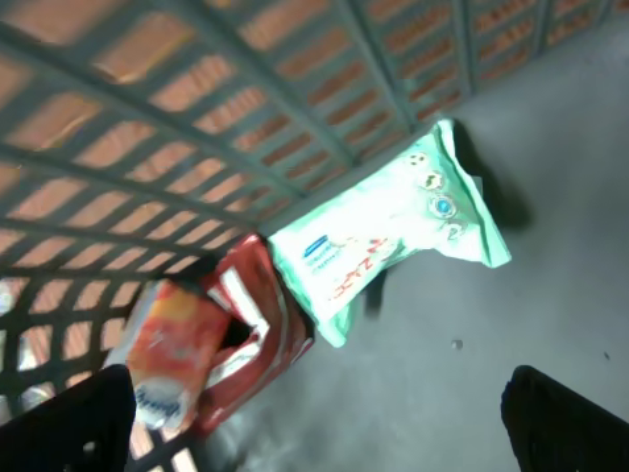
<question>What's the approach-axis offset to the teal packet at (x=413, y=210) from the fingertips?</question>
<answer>Looks like 132 mm.</answer>
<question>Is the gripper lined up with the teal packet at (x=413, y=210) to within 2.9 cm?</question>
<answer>No.</answer>
